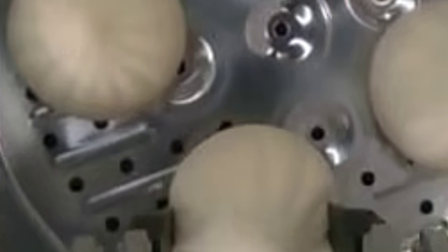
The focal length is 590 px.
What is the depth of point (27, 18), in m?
0.231
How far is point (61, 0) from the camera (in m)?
0.228
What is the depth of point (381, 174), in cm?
27.7
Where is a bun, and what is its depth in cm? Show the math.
Pixel: (252, 199)
Endpoints: (170, 201), (331, 197)
Apparent span = sqrt((331 - 170)**2 + (201 - 197)**2) = 161 px
Physical span ~ 6.4 cm
Distance = focal length * physical span / apparent span = 590 * 6.4 / 161 = 23.5 cm
